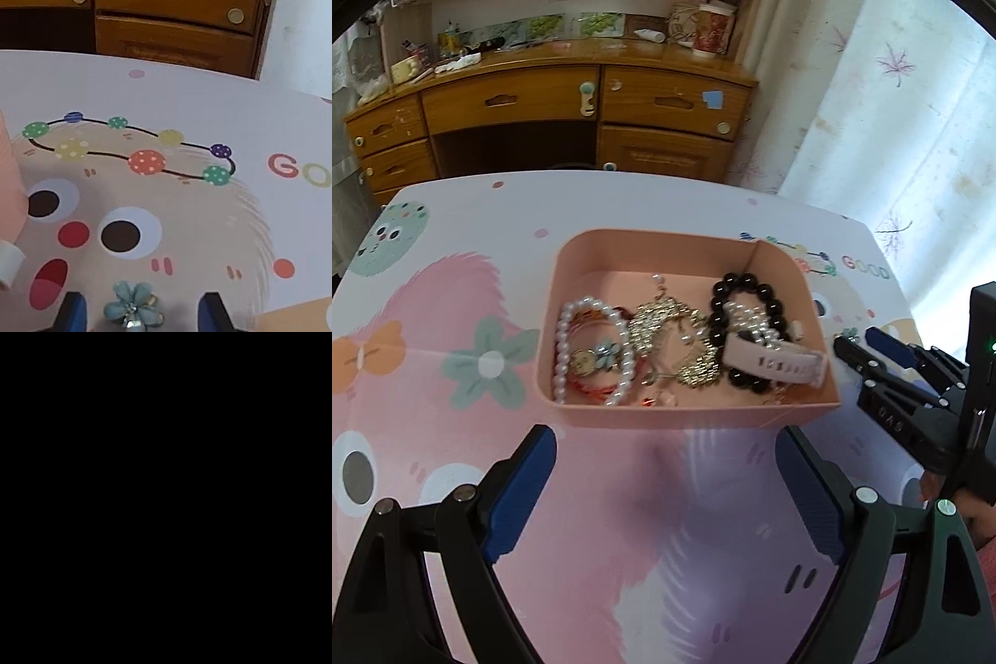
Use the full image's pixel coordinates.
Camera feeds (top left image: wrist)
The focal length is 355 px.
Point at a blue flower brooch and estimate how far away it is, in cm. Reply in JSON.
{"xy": [135, 310], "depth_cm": 12.8}
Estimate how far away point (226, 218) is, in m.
0.170
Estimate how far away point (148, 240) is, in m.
0.162
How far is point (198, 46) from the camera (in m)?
0.658
